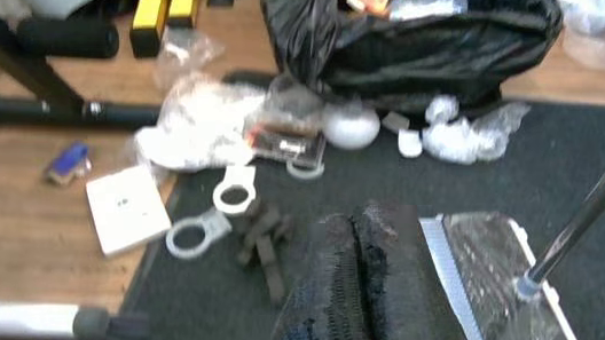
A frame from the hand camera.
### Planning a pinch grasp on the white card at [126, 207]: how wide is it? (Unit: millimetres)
96 millimetres

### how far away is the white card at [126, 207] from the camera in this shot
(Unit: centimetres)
67.4 centimetres

